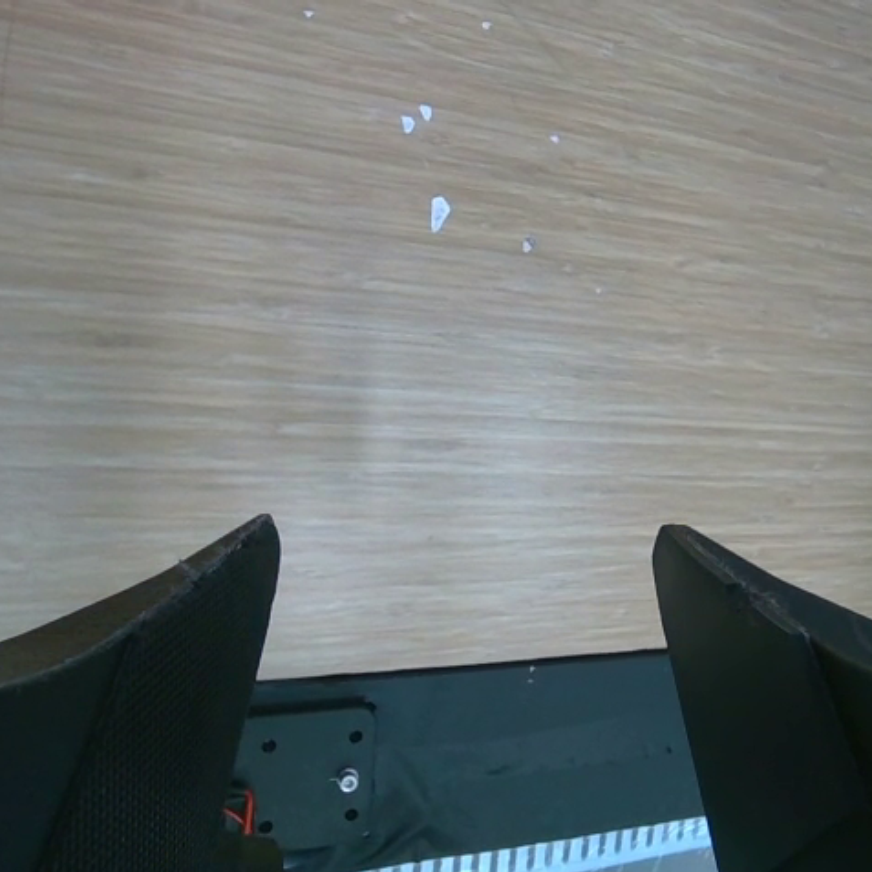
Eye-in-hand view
[request] Along the approach direction, how far must the gripper still advance to reach the white scrap at (439, 209) in inches?
[reply] 8.5
[request] Align with the white scrap at (439, 209): left or right?
[reply] left
